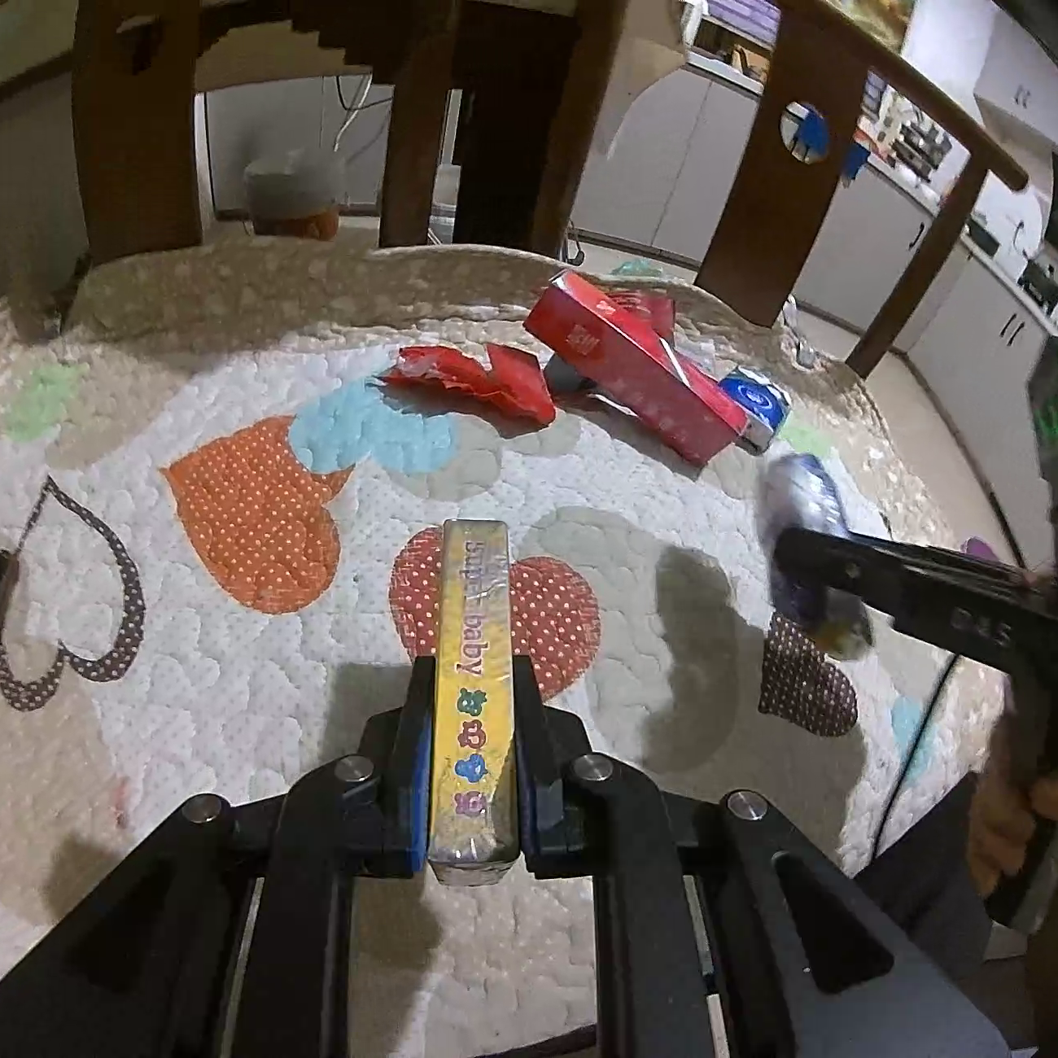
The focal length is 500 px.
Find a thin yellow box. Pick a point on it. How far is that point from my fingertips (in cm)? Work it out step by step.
Where the fingertips would meet: at (472, 672), depth ~ 13.1 cm
Thin yellow box: at (474, 798), depth ~ 7.9 cm
Ahead = object depth - fingertip depth = 7.9 - 13.1 = -5.2 cm
Right of the fingertips ~ 0.0 cm
Down from the fingertips ~ 1.0 cm
Distance = sqrt(ahead**2 + right**2 + down**2) = sqrt((-5.2)**2 + 0.0**2 + 1.0**2) = 5.3 cm
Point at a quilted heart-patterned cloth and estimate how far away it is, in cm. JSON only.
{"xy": [221, 509], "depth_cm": 21.7}
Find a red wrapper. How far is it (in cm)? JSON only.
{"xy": [515, 387], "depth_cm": 25.7}
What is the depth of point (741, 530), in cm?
25.8
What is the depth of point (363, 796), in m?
0.07
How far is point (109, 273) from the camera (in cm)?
24.2
